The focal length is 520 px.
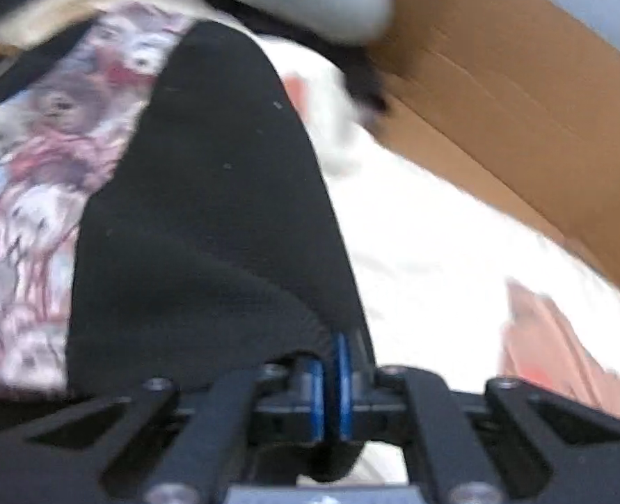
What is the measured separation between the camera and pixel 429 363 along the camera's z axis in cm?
33.0

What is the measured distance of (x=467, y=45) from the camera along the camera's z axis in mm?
501

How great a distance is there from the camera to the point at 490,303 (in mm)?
394

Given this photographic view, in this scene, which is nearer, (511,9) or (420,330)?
(420,330)

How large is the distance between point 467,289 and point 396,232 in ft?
0.24

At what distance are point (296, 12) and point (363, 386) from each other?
1.434ft

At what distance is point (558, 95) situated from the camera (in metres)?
0.47

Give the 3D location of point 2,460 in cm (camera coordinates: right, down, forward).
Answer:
(-4.6, 3.2, 6.4)

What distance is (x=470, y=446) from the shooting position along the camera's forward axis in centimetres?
7.0

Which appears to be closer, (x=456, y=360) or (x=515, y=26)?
(x=456, y=360)

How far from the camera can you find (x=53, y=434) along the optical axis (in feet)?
0.25

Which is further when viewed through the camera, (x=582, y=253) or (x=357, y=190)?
(x=582, y=253)

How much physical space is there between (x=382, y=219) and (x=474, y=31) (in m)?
0.25

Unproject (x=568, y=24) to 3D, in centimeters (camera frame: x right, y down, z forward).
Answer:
(25.6, -22.3, 43.3)

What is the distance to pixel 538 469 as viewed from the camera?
0.07m

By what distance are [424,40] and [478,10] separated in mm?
70

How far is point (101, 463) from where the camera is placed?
0.07 metres
